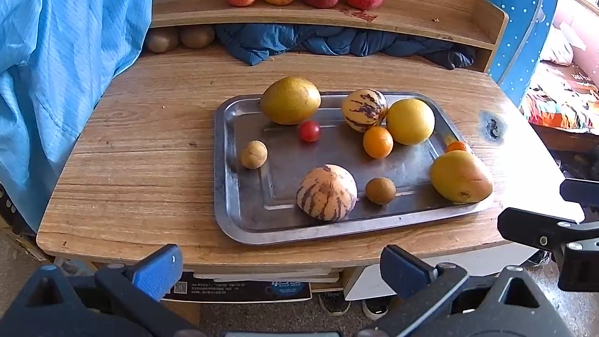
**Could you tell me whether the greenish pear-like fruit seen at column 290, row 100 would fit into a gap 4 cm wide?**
nope

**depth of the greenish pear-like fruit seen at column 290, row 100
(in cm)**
approx. 34 cm

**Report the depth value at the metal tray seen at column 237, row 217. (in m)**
approx. 0.29 m

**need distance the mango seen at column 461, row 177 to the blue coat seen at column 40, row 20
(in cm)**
approx. 49 cm

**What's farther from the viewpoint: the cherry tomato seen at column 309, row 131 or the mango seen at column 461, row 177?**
the cherry tomato

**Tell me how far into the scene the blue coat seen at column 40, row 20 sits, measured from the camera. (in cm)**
approx. 24 cm

